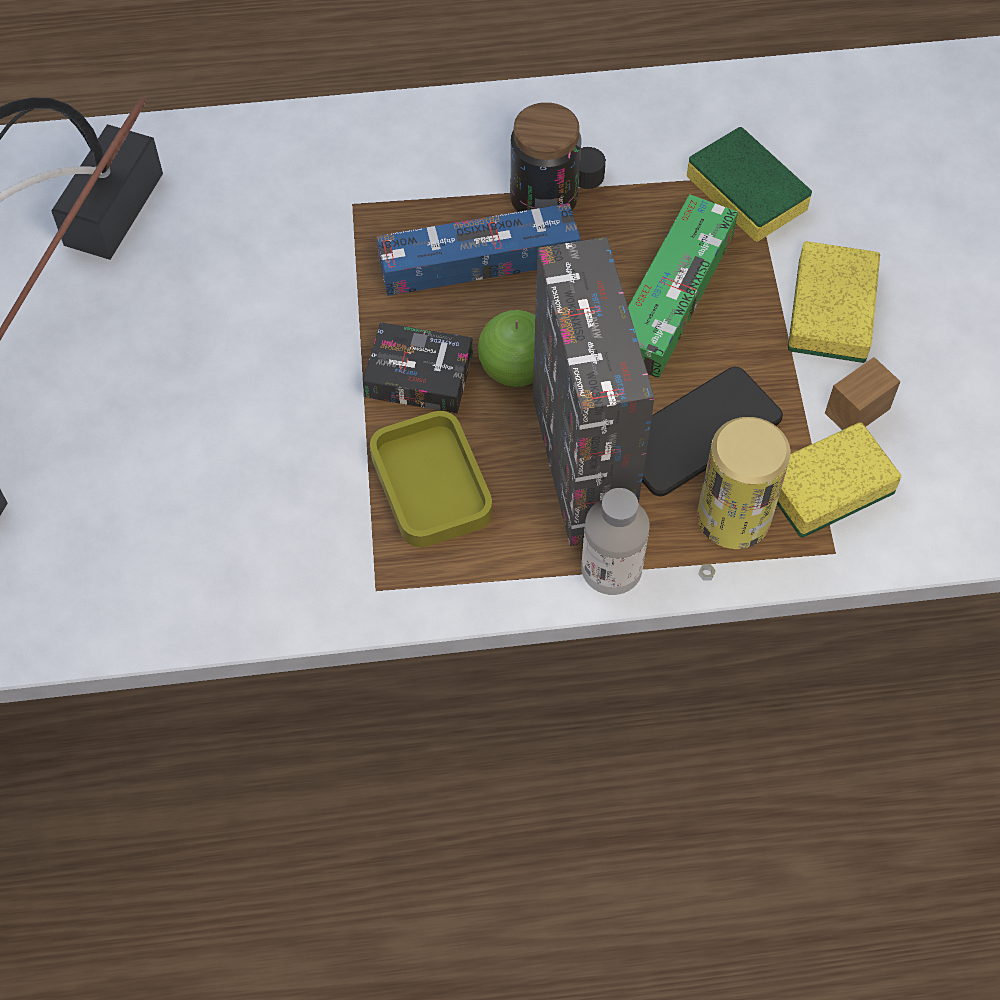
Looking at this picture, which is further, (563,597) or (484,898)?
(484,898)

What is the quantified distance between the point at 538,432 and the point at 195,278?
0.38 metres

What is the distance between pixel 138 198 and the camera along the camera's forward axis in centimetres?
163.7

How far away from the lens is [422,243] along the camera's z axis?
158.3 cm

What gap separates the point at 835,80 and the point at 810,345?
0.36m

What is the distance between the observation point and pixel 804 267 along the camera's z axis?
62.23 inches

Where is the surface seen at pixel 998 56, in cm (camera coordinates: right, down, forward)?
(53.4, -47.5, 176.0)

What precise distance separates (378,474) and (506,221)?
29.3cm

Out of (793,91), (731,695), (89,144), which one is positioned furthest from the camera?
(731,695)

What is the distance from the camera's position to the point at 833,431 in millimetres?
1522

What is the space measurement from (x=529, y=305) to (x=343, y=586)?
0.35 m

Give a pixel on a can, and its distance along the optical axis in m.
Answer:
[742,482], 1.357 m

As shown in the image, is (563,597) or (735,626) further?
(735,626)

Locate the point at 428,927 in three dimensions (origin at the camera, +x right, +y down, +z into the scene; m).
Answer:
(-0.090, 0.541, 2.077)

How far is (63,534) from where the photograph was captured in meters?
1.47

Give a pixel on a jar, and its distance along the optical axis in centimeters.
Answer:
[545, 157], 156.0 centimeters

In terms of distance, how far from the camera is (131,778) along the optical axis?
2.18 m

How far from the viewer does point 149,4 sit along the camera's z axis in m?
2.89

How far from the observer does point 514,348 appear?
4.899 ft
